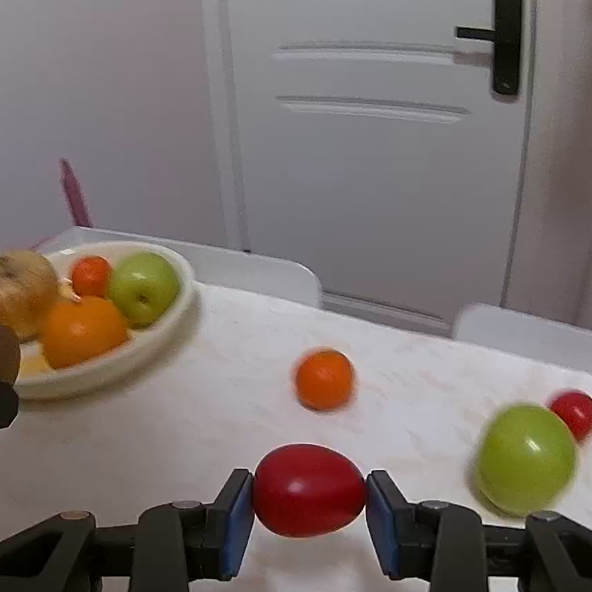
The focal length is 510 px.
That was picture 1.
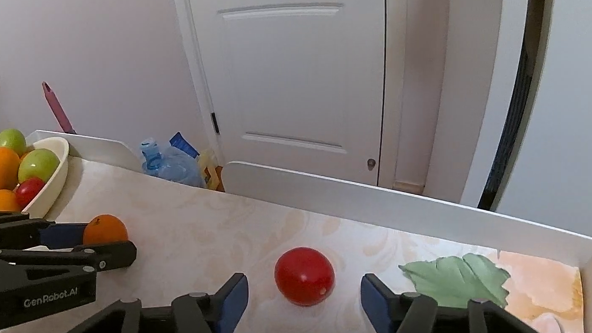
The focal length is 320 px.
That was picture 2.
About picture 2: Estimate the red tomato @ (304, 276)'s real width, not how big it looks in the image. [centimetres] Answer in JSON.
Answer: {"answer_cm": 3.4}
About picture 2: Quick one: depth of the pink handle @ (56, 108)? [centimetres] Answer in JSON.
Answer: {"answer_cm": 45.4}
